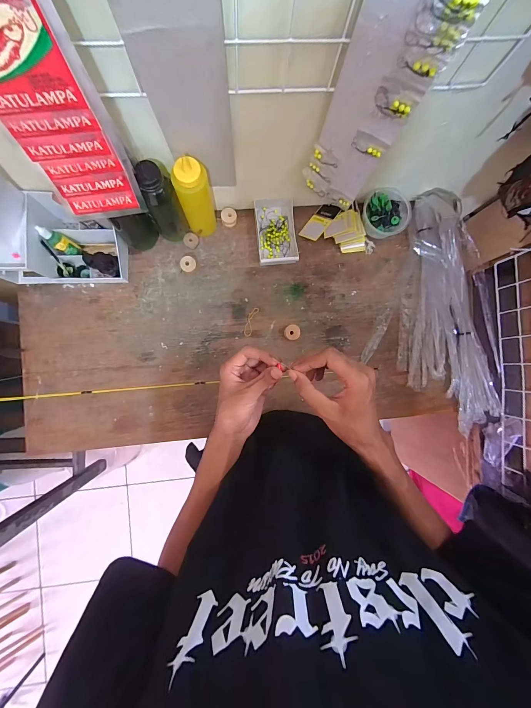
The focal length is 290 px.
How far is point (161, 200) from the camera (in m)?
0.525
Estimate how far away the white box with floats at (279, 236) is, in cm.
64.9
